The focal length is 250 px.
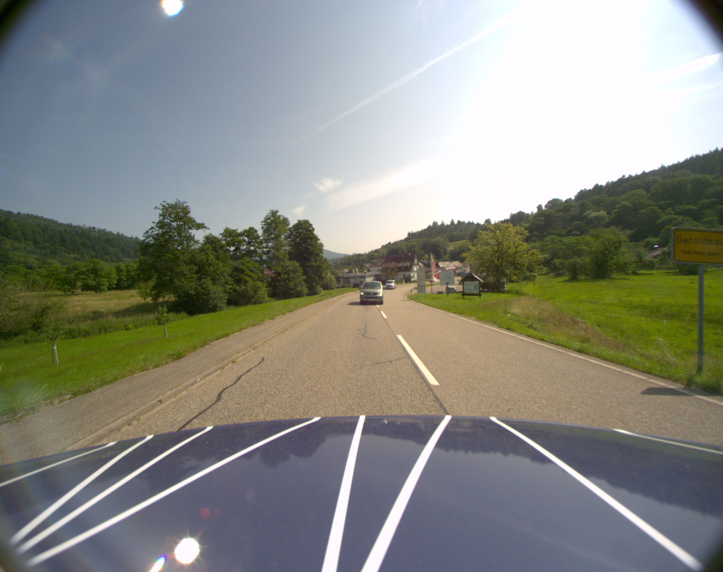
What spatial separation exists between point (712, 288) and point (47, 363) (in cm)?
6521

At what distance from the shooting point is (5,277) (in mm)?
24480

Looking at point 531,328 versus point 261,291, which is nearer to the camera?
point 531,328

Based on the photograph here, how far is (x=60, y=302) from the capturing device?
26.3 metres

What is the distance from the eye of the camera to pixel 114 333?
2705cm

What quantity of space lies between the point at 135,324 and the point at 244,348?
110 ft

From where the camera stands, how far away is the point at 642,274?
187 feet

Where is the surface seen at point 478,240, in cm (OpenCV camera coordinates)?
(1864, -781, 4086)

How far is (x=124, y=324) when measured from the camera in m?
30.1

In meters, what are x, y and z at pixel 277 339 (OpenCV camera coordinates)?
(-2.69, 1.61, 8.04)

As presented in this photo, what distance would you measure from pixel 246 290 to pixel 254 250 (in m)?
13.1

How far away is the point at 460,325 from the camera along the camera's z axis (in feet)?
33.8

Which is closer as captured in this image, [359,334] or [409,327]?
[359,334]

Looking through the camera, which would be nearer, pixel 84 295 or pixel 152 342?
pixel 152 342

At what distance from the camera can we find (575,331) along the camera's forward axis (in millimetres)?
9804

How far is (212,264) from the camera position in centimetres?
4354

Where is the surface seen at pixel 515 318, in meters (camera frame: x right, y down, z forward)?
(6.93, 1.36, 11.51)

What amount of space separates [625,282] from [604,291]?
1423 centimetres

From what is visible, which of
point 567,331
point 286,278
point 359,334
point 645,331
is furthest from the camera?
point 286,278

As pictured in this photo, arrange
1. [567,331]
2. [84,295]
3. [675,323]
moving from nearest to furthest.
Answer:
[567,331] → [675,323] → [84,295]

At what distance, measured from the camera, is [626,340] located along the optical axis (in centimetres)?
1364

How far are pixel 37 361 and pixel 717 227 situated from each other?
120175 mm

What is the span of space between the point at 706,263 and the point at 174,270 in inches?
1910
